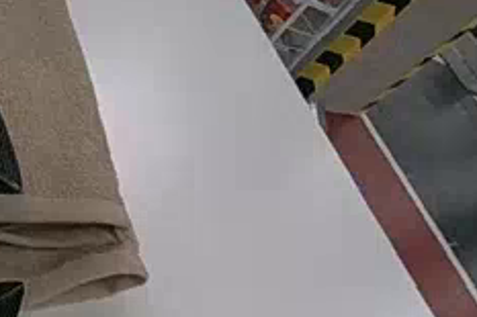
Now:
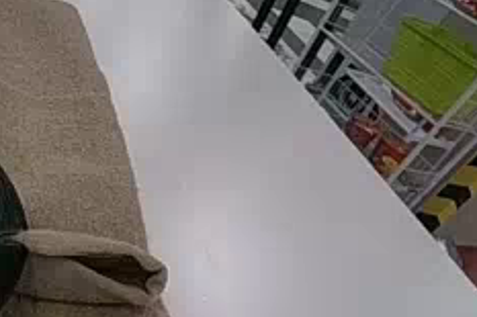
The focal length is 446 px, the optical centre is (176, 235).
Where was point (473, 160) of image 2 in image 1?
[349, 29]
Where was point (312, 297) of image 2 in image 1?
[179, 73]
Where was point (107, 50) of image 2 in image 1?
out of view
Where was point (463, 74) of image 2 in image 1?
out of view
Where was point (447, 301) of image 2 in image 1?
[276, 95]
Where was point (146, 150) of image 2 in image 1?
out of view
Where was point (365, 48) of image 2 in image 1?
out of view
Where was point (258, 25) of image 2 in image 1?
out of view
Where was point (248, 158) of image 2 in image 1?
out of view
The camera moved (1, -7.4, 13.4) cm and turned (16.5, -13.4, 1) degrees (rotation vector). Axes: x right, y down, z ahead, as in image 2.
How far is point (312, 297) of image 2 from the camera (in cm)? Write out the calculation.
Same point in image 1: (179, 73)
Lens distortion: small
Corrected for the turn = (179, 73) rotated by (-16.5, 13.4, -1) degrees = (281, 205)
Parallax in y = 205 - 297 = -92 px
Pixels from centre = 205 - 235 = -30 px
Depth = (focal length · move down - pixels from centre · move ahead) / parallax = (446 · (-7.4) - (-30) · 13.4) / (-92) = (-3300.4 - (-402)) / (-92) = -2898.4 / (-92) = 31.5 cm
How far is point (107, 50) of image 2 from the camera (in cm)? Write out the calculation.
Same point in image 1: out of view, so can't triangulate
Depth by eye ≈ 46.3 cm
